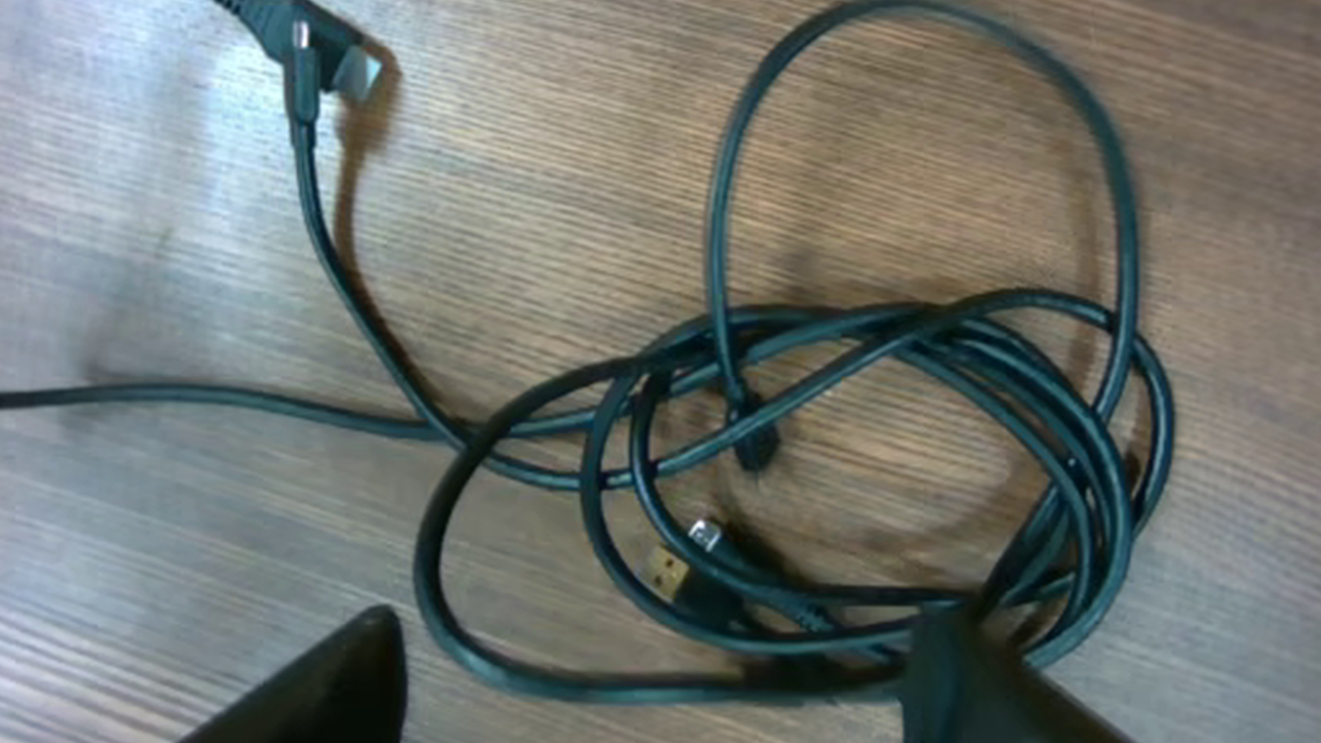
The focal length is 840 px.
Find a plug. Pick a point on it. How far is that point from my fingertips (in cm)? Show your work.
Where the fingertips would meet: at (665, 651), depth: about 9.5 cm
Plug: at (282, 19), depth: about 24.4 cm
Forward = object depth - fingertip depth = 24.4 - 9.5 = 14.9 cm
Right of the fingertips: about -11.3 cm
Down from the fingertips: about -13.0 cm
Total distance = sqrt(forward^2 + right^2 + down^2) = sqrt(14.9^2 + (-11.3)^2 + (-13.0)^2) = 22.8 cm
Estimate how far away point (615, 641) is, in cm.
25.5
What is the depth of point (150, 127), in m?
0.265
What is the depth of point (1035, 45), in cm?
23.8
